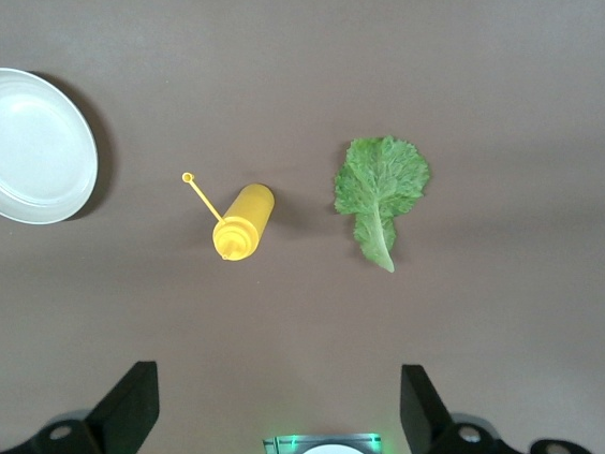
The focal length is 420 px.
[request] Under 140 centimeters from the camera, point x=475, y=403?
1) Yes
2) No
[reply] 1) Yes
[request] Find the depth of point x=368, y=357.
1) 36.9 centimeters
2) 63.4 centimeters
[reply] 2) 63.4 centimeters
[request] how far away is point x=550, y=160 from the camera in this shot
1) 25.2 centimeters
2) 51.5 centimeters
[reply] 2) 51.5 centimeters
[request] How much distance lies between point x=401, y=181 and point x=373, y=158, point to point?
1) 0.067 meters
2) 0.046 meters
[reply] 2) 0.046 meters
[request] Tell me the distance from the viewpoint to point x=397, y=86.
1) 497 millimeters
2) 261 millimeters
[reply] 1) 497 millimeters
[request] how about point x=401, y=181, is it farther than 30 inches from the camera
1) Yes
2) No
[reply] 2) No
